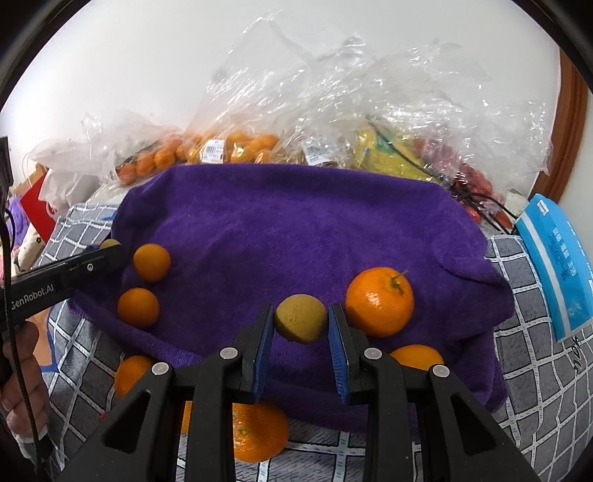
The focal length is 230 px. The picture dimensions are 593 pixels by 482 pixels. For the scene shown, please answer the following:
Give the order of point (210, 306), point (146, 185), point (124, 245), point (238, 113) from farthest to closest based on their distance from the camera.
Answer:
point (238, 113) > point (146, 185) > point (124, 245) > point (210, 306)

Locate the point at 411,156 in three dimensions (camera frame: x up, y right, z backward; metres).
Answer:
(0.114, 0.131, -0.231)

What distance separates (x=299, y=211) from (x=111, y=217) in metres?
0.278

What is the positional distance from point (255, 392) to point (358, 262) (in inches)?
5.37

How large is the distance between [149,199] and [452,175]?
1.170ft

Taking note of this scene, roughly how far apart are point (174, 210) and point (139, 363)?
189 millimetres

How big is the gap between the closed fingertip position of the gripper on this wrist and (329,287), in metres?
0.043

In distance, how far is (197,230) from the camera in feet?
0.703

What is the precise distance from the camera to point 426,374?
0.065 m

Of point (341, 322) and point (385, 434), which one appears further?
point (341, 322)

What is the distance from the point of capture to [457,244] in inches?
6.03

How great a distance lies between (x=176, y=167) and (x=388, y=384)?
30.9 cm

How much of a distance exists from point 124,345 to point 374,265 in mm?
201

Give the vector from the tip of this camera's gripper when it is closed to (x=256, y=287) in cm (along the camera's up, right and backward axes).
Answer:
(1.0, -3.5, -3.9)

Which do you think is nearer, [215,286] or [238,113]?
[215,286]

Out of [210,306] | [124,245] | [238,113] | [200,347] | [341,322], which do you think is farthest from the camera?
[238,113]

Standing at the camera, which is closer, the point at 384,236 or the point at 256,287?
the point at 256,287

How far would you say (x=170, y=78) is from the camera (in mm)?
285

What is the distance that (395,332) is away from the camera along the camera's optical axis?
0.401 feet

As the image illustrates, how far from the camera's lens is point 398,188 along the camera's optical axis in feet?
0.682

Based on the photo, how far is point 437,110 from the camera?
0.179 meters

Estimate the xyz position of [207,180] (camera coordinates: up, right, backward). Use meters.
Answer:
(0.085, -0.111, -0.246)

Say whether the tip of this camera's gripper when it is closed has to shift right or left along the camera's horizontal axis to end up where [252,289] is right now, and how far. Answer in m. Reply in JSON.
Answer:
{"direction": "left", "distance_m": 0.038}

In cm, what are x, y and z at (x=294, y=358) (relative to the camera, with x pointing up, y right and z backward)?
(-6.6, -0.4, -13.2)

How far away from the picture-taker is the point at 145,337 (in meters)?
0.107

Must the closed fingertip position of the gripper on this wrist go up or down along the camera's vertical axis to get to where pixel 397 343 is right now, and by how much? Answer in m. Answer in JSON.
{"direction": "down", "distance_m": 0.023}

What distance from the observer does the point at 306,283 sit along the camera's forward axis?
0.557ft
